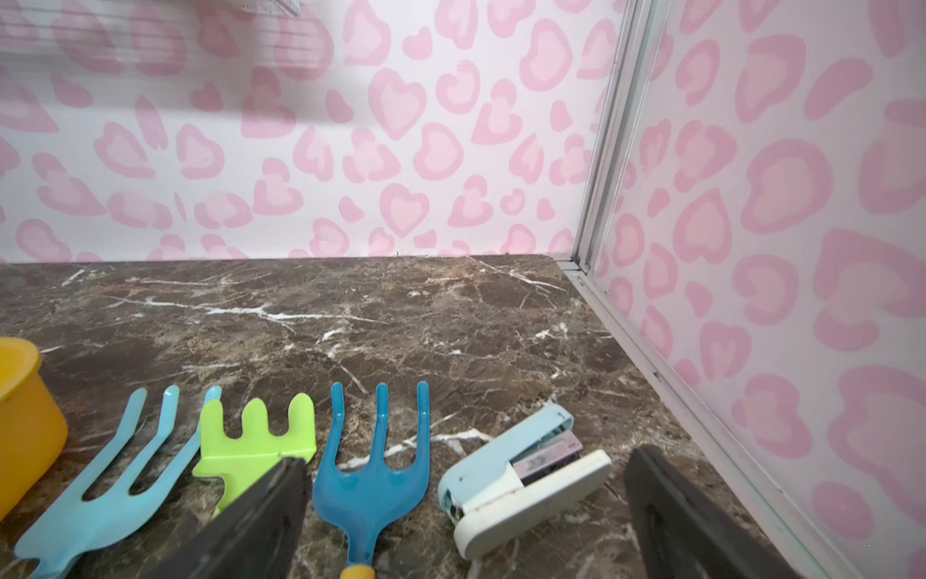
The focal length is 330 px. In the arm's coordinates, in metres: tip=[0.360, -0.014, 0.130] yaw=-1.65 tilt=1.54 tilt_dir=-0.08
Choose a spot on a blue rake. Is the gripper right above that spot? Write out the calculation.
Blue rake: pixel (78, 525)
Where the gripper would land: below the image
Gap right in the image: about -0.203 m
Gap up in the image: about 0.036 m
Image right, in the arm's axes = (cos(yaw), sin(yaw)) = (cos(-1.65), sin(-1.65)) = (-0.079, -0.997)
Image up, in the arm's axes = (-sin(yaw), cos(yaw)) = (0.997, -0.079)
Move = gap right * image right + gap up * image up = -0.203 * (-0.079, -0.997) + 0.036 * (0.997, -0.079) = (0.052, 0.200) m
New position = tip + move = (0.360, -0.014) + (0.052, 0.200) = (0.412, 0.186) m
Length of the move = sqrt(0.052^2 + 0.200^2) = 0.207 m
Lined up (within 0.02 m)? 0.207 >= 0.02, so no
